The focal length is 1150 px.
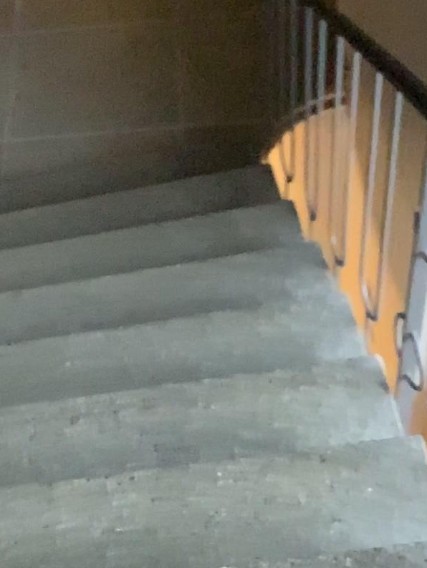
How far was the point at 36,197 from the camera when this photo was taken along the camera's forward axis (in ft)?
13.8

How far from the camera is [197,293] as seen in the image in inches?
132

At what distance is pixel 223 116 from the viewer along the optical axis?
4.58 metres

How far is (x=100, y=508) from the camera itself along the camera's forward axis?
2.46 metres

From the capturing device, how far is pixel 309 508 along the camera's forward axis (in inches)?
94.7

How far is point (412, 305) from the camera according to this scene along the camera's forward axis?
120 inches

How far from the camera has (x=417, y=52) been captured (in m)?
3.15

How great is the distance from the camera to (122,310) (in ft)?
10.9

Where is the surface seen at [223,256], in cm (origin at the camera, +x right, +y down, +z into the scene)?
(3, -9, 355)

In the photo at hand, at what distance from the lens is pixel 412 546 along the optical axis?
2.28 metres

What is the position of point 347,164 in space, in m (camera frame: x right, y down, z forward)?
(0.37, -0.33, 3.16)
